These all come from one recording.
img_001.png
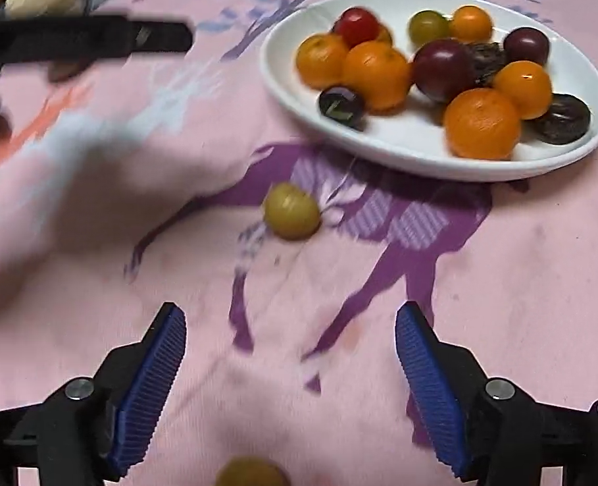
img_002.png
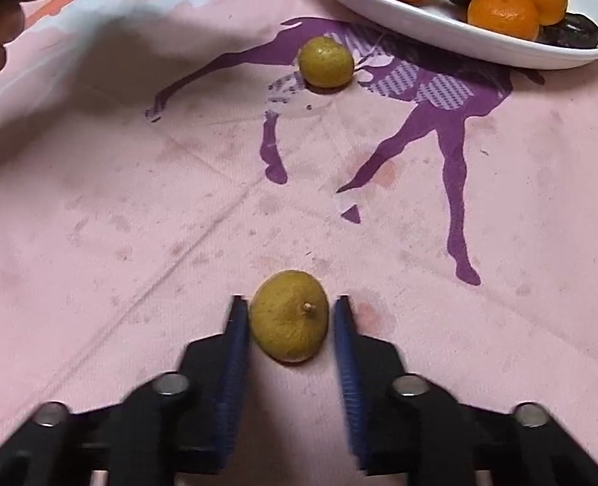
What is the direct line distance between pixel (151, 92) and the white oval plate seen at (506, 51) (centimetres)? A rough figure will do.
19 centimetres

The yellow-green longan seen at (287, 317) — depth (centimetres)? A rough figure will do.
11 centimetres

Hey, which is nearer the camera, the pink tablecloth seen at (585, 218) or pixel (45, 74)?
the pink tablecloth seen at (585, 218)

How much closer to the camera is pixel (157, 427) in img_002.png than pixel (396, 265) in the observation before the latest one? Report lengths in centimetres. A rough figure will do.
12 centimetres

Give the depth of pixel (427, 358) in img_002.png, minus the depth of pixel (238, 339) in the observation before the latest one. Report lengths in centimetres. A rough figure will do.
-5 centimetres

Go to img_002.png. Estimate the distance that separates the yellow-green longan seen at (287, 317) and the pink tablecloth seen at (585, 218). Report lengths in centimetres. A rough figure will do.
14 centimetres

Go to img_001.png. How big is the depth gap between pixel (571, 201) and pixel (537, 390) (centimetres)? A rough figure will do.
5 centimetres

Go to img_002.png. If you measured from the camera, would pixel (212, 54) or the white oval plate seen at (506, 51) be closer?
the white oval plate seen at (506, 51)

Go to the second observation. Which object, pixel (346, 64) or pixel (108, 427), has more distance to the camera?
pixel (346, 64)

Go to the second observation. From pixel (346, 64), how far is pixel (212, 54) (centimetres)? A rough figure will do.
8 centimetres

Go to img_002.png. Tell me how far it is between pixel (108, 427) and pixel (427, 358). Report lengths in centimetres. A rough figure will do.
9 centimetres

